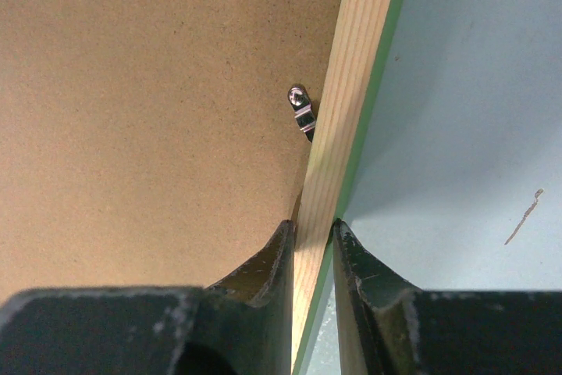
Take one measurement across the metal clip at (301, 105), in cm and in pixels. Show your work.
Real size ≈ 2.1 cm
Edges: (294, 85), (312, 138)
Size in pixels = √((312 - 294)² + (138 - 85)²) = 56 px
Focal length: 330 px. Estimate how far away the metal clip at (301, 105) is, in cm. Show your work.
Depth = focal length × real size / size in pixels = 330 × 2.1 / 56 = 12.4 cm
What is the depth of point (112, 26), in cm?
14.6
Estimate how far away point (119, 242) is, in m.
0.209
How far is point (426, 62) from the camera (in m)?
0.114
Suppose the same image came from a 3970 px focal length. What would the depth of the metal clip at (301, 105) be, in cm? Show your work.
Depth = focal length × real size / size in pixels = 3970 × 2.1 / 56 = 148.9 cm
